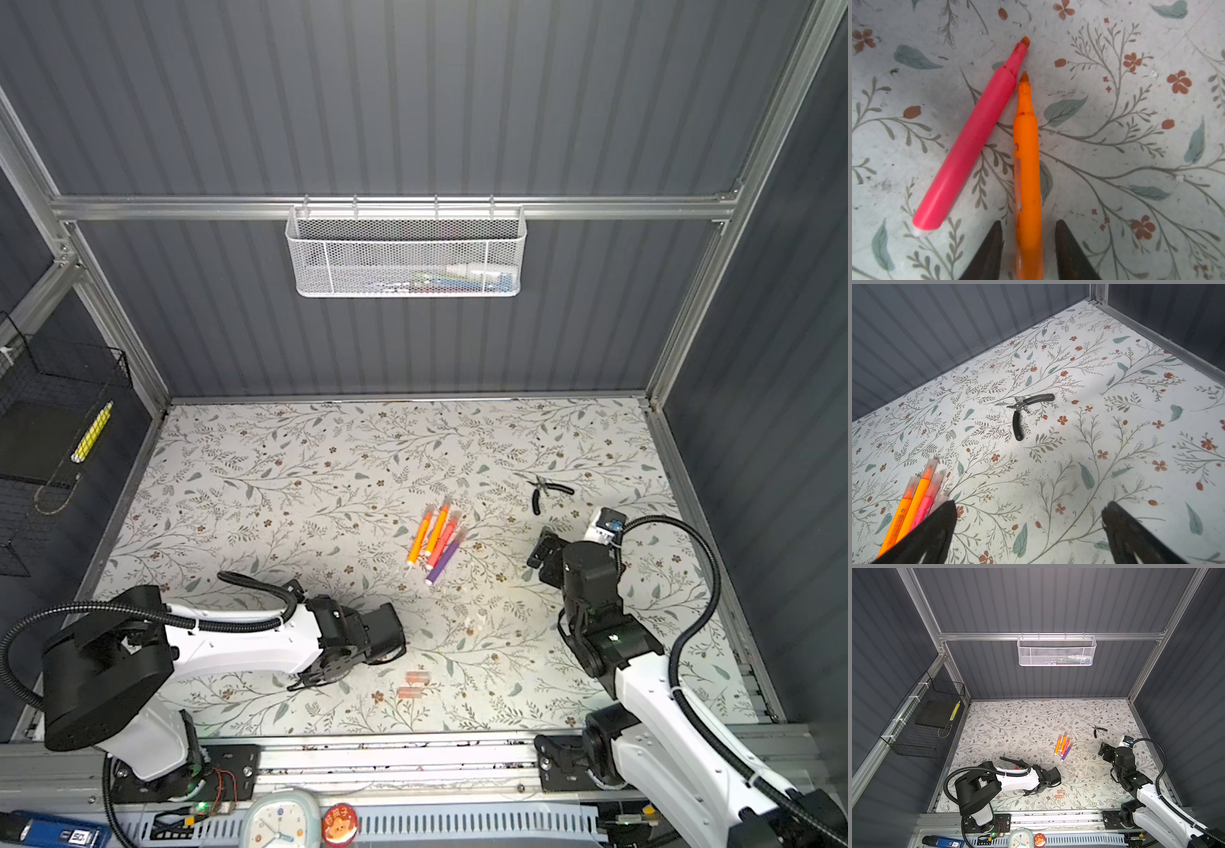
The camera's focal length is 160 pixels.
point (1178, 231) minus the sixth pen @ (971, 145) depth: 2.3 centimetres
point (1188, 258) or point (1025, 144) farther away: point (1188, 258)
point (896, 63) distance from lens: 9.5 centimetres
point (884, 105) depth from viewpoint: 9.3 centimetres
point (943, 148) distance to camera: 9.5 centimetres
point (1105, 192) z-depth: 10.5 centimetres
